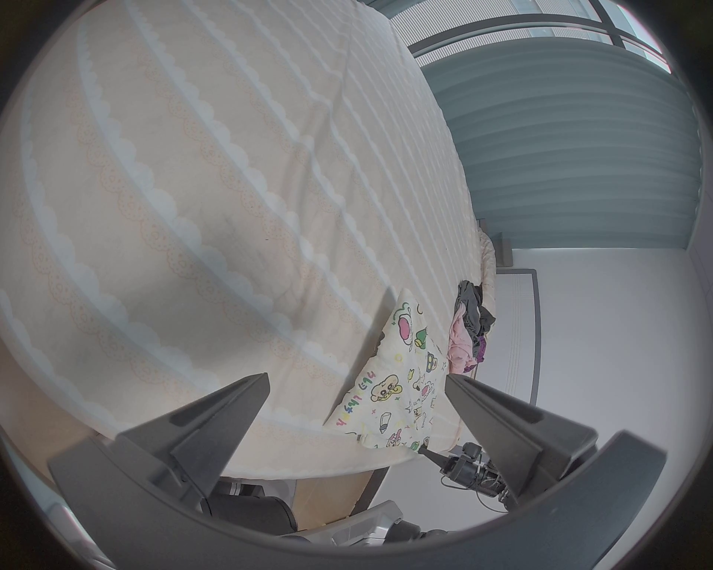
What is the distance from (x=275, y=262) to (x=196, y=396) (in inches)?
5.15

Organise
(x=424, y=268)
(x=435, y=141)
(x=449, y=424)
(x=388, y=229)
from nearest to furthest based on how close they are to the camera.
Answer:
(x=388, y=229) → (x=424, y=268) → (x=435, y=141) → (x=449, y=424)

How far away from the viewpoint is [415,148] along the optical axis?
41.9 centimetres

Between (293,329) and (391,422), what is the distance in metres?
0.220

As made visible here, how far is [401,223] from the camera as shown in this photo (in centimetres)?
34.6

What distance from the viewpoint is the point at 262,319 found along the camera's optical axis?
0.515ft

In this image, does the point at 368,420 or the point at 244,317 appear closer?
the point at 244,317

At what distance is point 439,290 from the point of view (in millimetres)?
505

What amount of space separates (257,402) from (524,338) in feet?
5.189

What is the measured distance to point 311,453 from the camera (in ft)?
0.612

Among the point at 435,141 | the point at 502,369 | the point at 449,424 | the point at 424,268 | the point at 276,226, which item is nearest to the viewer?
the point at 276,226

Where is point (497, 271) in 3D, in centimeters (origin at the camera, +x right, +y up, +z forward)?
(125.8, 12.5, 147.5)

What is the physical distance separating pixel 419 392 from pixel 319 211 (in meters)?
0.338

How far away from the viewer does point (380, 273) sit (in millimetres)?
292

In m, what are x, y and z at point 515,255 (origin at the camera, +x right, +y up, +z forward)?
(1.505, 0.279, 1.477)

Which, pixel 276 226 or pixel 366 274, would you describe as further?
pixel 366 274

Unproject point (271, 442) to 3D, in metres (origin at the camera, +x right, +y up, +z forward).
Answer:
(-0.085, -0.158, 0.151)

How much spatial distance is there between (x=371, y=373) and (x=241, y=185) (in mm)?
240

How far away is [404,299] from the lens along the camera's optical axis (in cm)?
27.7

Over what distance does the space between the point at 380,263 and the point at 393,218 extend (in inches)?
3.62

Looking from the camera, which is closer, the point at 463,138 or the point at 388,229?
the point at 388,229

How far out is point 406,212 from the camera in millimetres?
362

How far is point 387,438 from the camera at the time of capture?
10.47 inches
